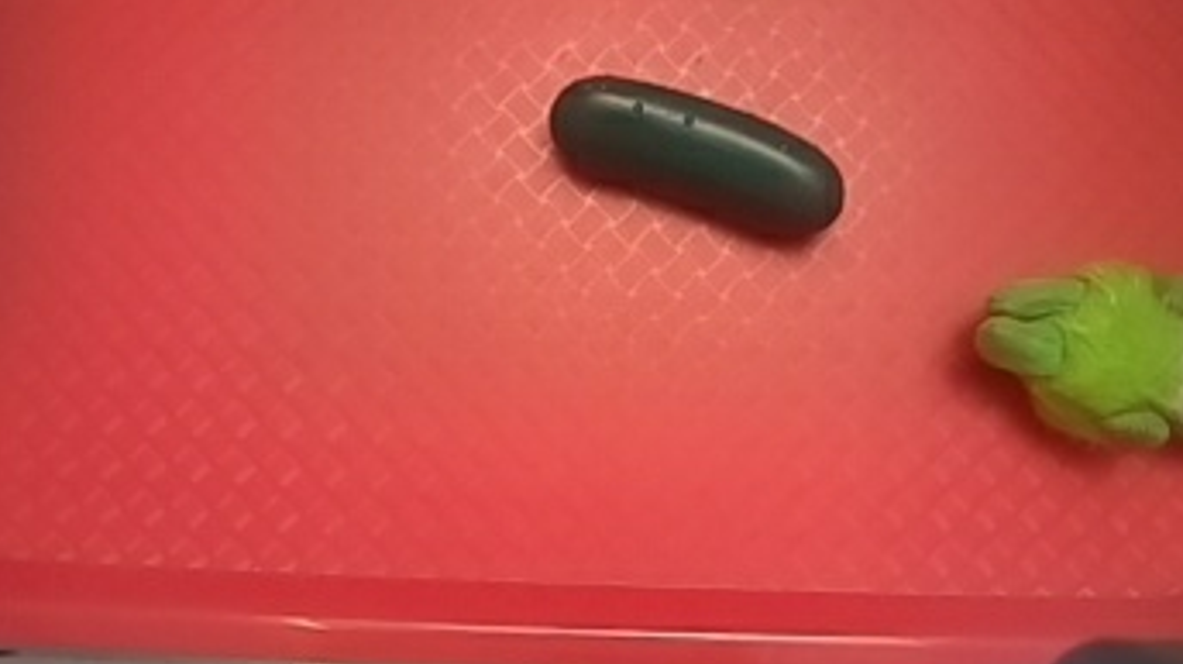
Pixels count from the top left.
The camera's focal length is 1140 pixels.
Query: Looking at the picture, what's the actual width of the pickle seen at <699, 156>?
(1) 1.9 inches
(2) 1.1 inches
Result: (2)
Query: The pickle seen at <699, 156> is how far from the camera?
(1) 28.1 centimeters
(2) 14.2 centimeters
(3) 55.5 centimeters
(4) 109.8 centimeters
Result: (1)
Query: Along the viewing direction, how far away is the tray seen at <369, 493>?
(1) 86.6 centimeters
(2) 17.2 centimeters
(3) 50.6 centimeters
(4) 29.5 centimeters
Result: (4)
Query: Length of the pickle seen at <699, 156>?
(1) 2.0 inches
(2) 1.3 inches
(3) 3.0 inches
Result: (3)
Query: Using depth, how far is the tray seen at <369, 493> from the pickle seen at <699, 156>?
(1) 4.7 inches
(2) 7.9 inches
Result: (1)
